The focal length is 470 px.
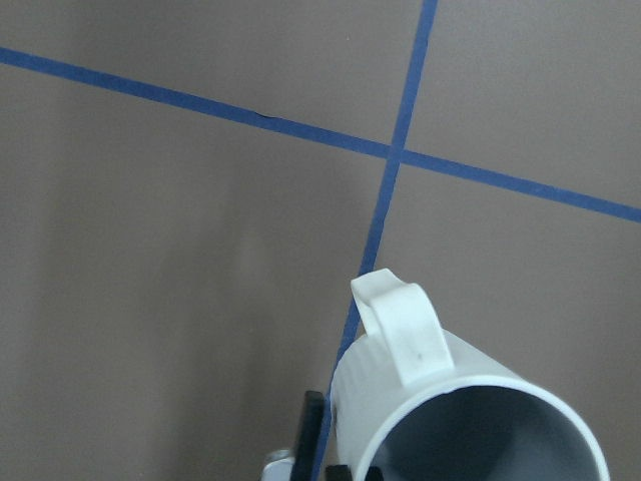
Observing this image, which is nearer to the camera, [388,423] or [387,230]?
[388,423]

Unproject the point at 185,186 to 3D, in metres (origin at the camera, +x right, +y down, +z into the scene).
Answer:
(-0.094, -0.039, 0.324)

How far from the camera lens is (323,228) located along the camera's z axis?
0.333 m

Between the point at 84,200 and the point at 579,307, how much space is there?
1.204 ft

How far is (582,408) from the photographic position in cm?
35.9

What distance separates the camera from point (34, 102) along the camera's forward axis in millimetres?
312

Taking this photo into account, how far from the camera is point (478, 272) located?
0.343 meters

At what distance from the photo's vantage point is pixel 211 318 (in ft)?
1.095

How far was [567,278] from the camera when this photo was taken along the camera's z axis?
34.8cm

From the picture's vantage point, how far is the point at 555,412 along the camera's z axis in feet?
0.597

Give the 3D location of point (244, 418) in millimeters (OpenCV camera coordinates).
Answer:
(-56, 129, 342)

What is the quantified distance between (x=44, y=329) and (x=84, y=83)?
172 millimetres

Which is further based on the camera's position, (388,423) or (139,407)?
(139,407)

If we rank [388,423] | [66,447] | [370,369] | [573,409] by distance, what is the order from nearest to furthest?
[388,423]
[370,369]
[66,447]
[573,409]

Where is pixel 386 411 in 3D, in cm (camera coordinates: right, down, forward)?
(2.2, 5.6, 15.6)

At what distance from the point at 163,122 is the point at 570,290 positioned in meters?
0.319

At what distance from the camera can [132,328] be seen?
33.1cm

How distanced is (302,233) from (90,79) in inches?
6.96

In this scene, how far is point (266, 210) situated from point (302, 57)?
108 millimetres

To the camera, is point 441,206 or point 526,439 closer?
point 526,439

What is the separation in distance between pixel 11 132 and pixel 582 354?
0.440 m

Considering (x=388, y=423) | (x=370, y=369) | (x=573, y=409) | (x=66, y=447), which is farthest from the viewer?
(x=573, y=409)

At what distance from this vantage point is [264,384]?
1.119 feet
